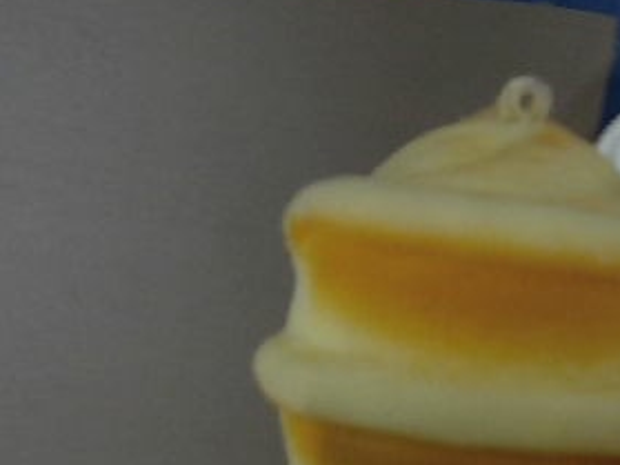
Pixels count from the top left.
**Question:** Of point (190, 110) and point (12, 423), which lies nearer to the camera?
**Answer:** point (190, 110)

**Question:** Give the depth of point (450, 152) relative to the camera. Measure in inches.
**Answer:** approximately 4.8 inches

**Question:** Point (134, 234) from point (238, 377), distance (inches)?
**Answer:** approximately 2.5 inches

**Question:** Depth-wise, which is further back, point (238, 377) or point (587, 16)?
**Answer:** point (238, 377)

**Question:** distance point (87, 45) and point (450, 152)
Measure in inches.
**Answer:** approximately 9.2 inches

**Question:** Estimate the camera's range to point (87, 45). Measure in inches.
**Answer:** approximately 13.1 inches

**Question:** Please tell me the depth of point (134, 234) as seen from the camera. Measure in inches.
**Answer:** approximately 14.0 inches

